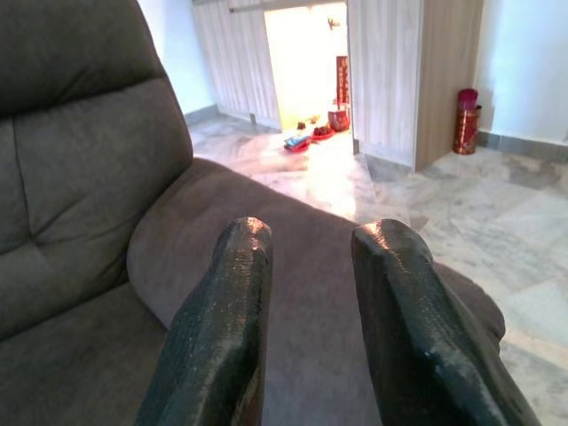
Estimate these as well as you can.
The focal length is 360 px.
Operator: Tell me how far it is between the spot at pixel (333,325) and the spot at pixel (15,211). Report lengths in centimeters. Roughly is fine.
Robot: About 54 centimeters.
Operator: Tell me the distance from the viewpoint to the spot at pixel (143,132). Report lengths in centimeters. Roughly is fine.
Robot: It's roughly 67 centimeters from the lens.
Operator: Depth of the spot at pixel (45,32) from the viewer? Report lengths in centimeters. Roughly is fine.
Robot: It's about 57 centimeters away.
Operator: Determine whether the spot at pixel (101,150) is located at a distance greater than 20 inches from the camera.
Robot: yep
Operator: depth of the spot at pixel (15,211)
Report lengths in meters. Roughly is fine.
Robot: I'd estimate 0.57 meters.
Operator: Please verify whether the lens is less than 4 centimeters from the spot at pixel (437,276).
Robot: nope
